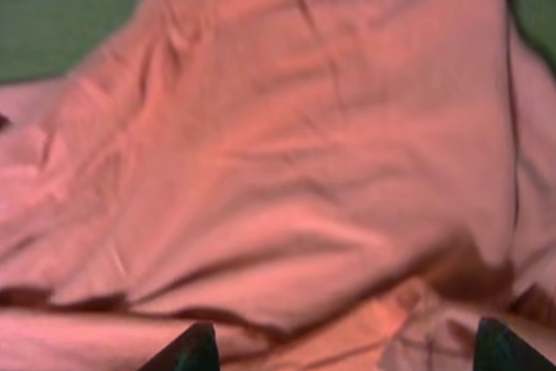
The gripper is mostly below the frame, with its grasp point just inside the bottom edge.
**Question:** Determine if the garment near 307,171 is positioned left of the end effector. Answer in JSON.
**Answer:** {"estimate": true}

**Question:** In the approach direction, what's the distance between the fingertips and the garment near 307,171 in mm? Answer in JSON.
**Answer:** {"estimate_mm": 206}

